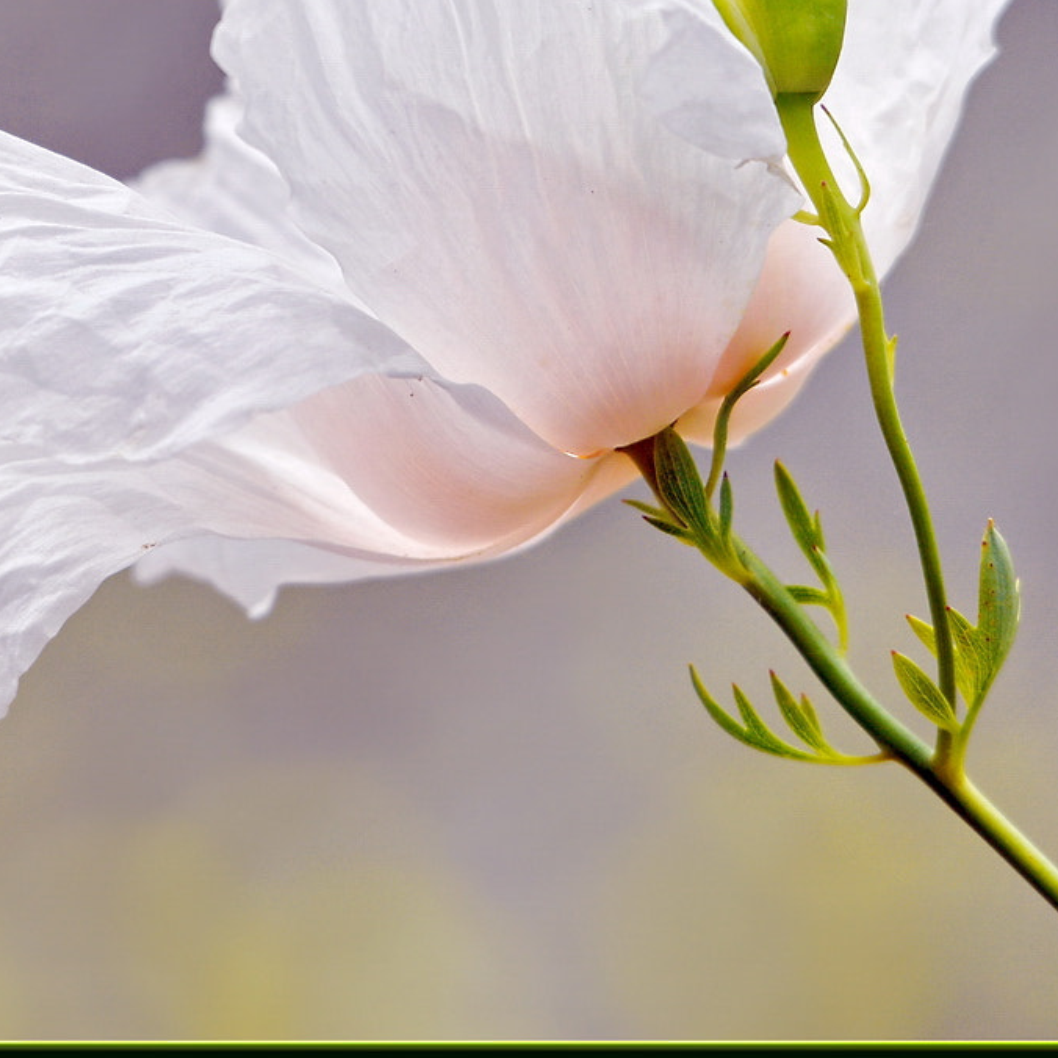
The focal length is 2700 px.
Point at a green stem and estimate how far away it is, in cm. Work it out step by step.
Pixel: (877, 376)
Endpoints: (802, 96), (958, 772)
Size in the image = sqrt((958 - 802)**2 + (772 - 96)**2) = 694 px
Actual size ~ 5.2 cm
Depth = focal length * actual size / size in the image = 2700 * 5.2 / 694 = 20.2 cm
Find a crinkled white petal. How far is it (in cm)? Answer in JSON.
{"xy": [43, 534], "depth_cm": 22.5}
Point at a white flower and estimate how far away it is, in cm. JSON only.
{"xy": [409, 207], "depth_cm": 21.4}
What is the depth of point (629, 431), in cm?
21.9
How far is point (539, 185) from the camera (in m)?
0.214
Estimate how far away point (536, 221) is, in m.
0.214
